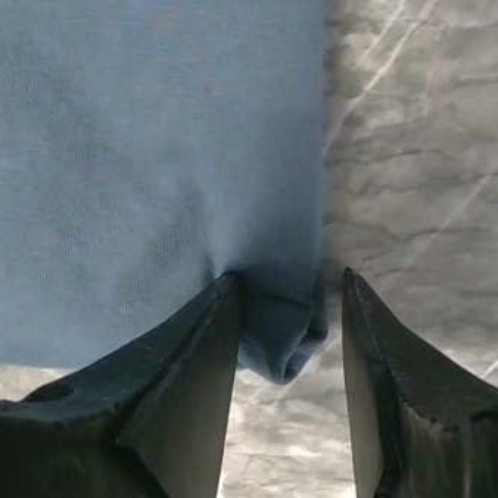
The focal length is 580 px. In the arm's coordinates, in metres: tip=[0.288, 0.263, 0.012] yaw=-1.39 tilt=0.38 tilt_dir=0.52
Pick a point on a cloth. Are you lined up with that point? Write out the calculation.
Cloth: at (77, 75)
Where the gripper would land: (288, 288)
Error right in the picture ≈ -0.046 m
Error up in the picture ≈ 0.054 m
Picture right, in the arm's axes = (cos(yaw), sin(yaw)) = (cos(-1.39), sin(-1.39)) = (0.180, -0.984)
Picture up, in the arm's axes = (-sin(yaw), cos(yaw)) = (0.984, 0.180)
Move = error right × picture right + error up × picture up = -0.046 × (0.180, -0.984) + 0.054 × (0.984, 0.180) = (0.045, 0.055) m
Goal = tip + move = (0.288, 0.263) + (0.045, 0.055) = (0.333, 0.318) m
Length of the move = √(0.045² + 0.055²) = 0.071 m
Lined up (within 0.02 m)? 0.071 ≥ 0.02, so no
